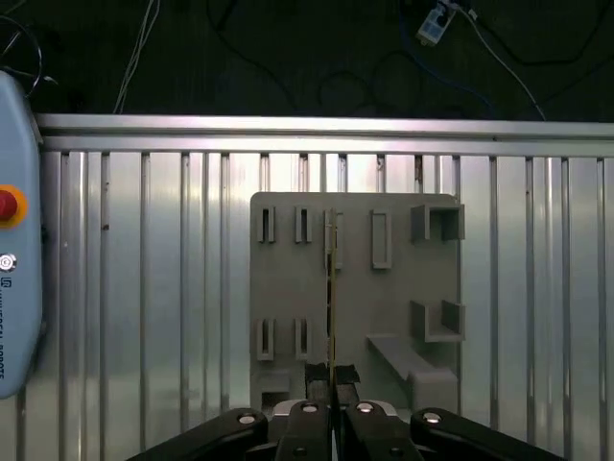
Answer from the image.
The depth at the ribbed aluminium table seen at [174, 289] is 14.9 inches.
In this image, the depth of the red stop button seen at [6, 204] is roughly 12.5 inches.
From the viewpoint of this photo, the plate seen at [289, 289] is 14.8 inches away.
In this image, the depth of the point at [275, 20] is roughly 48.2 inches.
